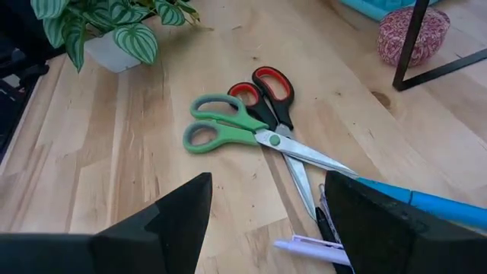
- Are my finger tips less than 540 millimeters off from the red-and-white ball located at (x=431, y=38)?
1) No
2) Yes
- 2) Yes
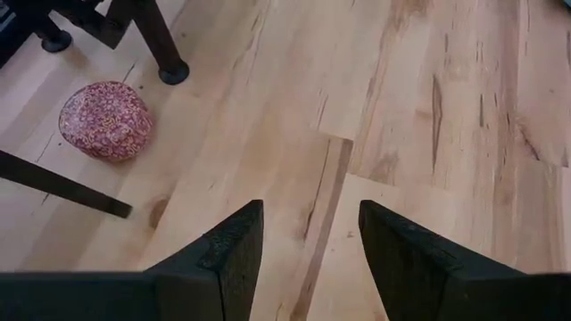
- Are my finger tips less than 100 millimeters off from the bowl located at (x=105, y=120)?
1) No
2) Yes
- 1) No
